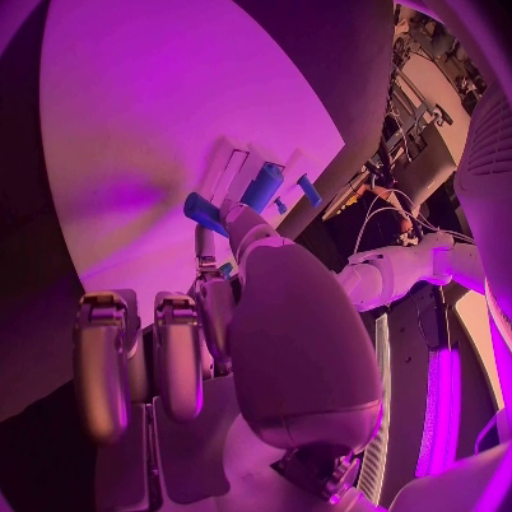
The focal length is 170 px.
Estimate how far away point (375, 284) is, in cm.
30.1
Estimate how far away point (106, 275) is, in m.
0.128
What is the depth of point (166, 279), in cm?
22.2
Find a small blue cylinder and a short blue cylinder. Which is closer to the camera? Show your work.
Small blue cylinder: pixel (302, 182), depth: about 23.3 cm
Short blue cylinder: pixel (263, 189), depth: about 14.6 cm
Depths: 14.6 < 23.3
Closer: short blue cylinder
